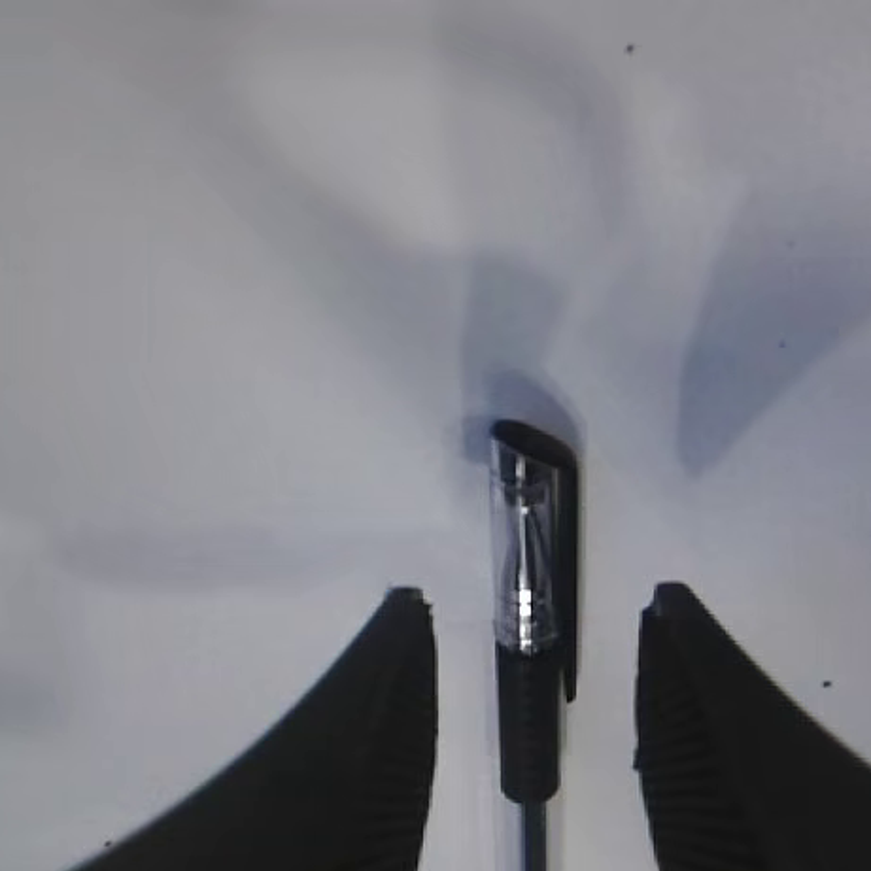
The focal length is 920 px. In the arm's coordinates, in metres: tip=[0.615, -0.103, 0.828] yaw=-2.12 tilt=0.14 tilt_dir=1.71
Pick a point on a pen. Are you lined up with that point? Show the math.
Pen: pixel (535, 565)
Going straight down, the gripper lands at: (543, 523)
Gap right in the picture ≈ -0.001 m
Gap up in the picture ≈ -0.008 m
Picture right, in the arm's axes = (cos(yaw), sin(yaw)) = (cos(-2.12), sin(-2.12)) = (-0.522, -0.853)
Picture up, in the arm's axes = (-sin(yaw), cos(yaw)) = (0.853, -0.522)
Move = gap right × picture right + gap up × picture up = -0.001 × (-0.522, -0.853) + (-0.008) × (0.853, -0.522) = (-0.006, 0.005) m
New position = tip + move = (0.615, -0.103) + (-0.006, 0.005) = (0.609, -0.098) m
Length of the move = √((-0.006)² + 0.005²) = 0.008 m
Lined up (within 0.02 m)? 0.008 < 0.02, so yes
